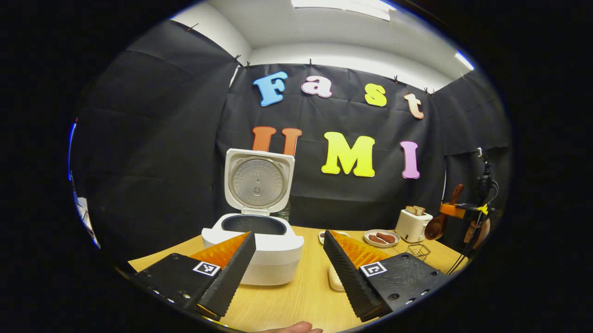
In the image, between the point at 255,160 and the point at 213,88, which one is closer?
the point at 255,160

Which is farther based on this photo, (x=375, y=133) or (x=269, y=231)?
(x=375, y=133)

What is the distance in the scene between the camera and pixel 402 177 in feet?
2.494

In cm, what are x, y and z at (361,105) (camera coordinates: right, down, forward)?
(44.9, -49.0, 85.0)

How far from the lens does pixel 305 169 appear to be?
0.859 m

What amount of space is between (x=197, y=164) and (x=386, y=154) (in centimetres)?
116.0

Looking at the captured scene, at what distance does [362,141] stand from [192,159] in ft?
3.366

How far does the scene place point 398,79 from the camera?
33.89 inches

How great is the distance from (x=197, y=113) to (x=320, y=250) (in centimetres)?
101.8

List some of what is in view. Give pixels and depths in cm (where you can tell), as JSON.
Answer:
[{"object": "wooden spoon", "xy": [438, 226]}, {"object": "white rice cooker", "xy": [275, 258], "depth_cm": 24.0}, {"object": "wire chopstick holder", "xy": [418, 251]}]

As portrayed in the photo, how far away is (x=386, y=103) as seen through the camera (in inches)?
33.08

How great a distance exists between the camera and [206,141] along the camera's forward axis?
2.552 feet

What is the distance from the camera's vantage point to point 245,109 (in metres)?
0.900

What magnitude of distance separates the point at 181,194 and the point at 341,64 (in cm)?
158.7

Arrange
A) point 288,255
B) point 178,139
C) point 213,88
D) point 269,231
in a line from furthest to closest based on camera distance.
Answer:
point 213,88
point 178,139
point 269,231
point 288,255

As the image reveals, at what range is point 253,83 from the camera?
92.2 centimetres

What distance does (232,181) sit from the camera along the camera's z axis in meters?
0.460

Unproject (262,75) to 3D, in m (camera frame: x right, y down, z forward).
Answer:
(-0.257, -0.837, 0.920)
